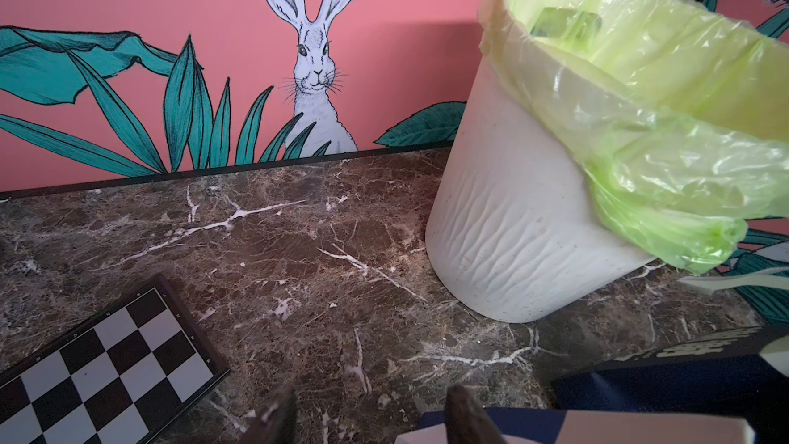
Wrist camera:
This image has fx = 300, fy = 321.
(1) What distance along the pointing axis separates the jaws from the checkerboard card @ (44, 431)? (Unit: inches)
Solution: 4.0 inches
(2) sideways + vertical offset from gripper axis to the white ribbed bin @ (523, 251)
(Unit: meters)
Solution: right: 0.154 meters; down: 0.062 meters
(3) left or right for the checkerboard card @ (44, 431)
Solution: left
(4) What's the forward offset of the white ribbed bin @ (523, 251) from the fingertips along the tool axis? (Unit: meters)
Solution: 0.190 meters
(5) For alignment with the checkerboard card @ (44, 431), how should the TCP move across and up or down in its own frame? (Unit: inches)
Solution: left: 11.3 inches; down: 7.3 inches
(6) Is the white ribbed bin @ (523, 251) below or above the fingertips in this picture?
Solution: above
